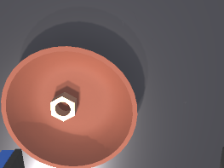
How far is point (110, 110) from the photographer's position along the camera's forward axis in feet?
0.591

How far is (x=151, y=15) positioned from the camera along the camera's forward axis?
0.531 feet

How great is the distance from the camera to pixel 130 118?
0.544 feet

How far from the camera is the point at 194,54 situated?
0.556ft

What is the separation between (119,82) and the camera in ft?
0.531

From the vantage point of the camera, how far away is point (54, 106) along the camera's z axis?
17.3cm

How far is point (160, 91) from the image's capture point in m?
0.179

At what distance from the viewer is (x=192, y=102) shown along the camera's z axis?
0.594 ft

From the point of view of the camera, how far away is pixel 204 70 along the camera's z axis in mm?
173
